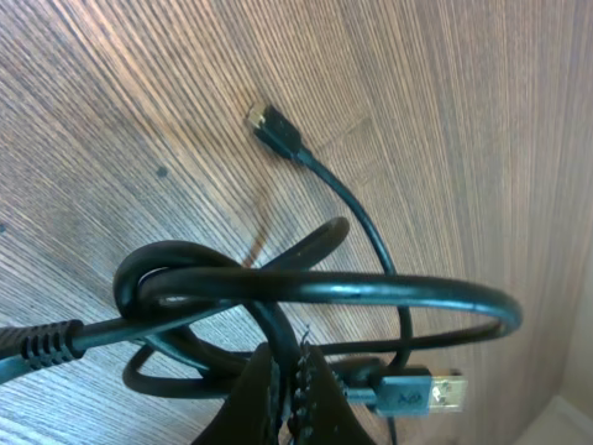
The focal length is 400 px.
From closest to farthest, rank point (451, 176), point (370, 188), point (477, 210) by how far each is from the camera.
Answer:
point (370, 188) < point (451, 176) < point (477, 210)

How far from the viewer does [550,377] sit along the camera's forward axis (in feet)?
2.483

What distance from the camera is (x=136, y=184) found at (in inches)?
6.26

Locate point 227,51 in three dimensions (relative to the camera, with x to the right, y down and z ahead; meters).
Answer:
(-0.027, -0.067, 0.157)

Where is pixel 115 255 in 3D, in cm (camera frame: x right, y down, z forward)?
(-7.6, 1.4, 16.6)

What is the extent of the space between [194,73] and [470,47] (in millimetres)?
170

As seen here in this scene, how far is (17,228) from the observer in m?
0.141

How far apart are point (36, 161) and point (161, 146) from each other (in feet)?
0.142

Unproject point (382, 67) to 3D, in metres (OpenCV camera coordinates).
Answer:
(0.044, -0.079, 0.205)

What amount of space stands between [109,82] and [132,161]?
0.030 m

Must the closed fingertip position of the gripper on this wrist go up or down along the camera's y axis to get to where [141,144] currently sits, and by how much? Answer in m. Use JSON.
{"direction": "up", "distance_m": 0.064}

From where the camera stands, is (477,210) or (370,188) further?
(477,210)

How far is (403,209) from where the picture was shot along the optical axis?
0.874 feet

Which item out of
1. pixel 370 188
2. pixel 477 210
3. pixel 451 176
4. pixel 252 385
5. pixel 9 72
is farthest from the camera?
pixel 477 210

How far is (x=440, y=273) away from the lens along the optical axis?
33.4cm

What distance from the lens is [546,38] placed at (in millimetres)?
276

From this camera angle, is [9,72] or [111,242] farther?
[111,242]

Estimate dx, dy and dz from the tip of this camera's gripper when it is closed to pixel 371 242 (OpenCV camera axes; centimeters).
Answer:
(5.1, -2.1, 16.7)

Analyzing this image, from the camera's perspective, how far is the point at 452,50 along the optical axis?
0.228 metres

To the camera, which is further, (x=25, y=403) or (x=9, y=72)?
(x=25, y=403)

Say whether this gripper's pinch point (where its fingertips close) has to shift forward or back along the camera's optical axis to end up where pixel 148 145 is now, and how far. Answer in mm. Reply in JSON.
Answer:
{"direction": "forward", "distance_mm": 60}

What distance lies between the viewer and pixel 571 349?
734 mm

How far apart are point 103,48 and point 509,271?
41.7cm

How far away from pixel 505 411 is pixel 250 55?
74.1 centimetres

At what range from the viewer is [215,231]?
190 mm

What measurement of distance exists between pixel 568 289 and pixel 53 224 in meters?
0.644

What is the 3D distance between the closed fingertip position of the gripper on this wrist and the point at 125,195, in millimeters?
102
